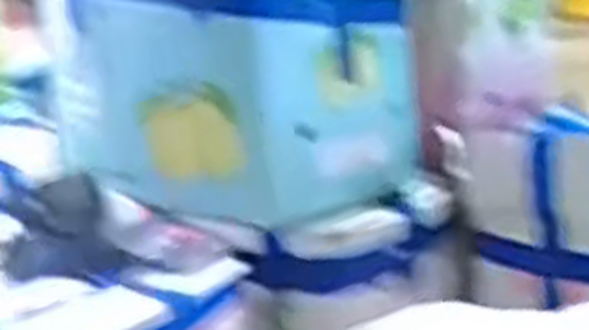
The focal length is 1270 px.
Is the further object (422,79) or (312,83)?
(422,79)

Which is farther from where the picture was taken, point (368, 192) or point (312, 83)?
point (368, 192)

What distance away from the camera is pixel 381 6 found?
1.588m

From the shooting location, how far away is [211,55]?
1.554 m

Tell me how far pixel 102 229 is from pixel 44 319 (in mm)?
274

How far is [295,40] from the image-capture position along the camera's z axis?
5.065ft

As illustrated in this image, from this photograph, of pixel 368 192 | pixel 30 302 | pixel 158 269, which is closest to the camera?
pixel 30 302

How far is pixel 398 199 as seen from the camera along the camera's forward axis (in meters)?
1.651

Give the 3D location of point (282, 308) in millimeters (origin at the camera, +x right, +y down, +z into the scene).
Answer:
(-15, 179, 1587)

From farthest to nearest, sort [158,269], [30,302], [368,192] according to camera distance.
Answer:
[368,192]
[158,269]
[30,302]

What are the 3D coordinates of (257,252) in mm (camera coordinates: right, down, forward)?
(-45, 108, 1566)

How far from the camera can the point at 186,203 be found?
5.324 ft

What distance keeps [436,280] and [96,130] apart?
495mm

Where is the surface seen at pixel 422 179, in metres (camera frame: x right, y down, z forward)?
(0.169, 0.019, 1.692)

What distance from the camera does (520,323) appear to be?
1.104 m

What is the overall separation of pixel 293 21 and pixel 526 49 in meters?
0.386

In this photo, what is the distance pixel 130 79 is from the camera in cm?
164.1

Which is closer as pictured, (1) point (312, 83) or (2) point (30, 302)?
(2) point (30, 302)

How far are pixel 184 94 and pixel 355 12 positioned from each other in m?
0.235

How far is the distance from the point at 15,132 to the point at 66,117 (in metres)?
0.363

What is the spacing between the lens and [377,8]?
1584 millimetres

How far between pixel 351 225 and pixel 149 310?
317 millimetres

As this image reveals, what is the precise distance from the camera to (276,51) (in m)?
1.539
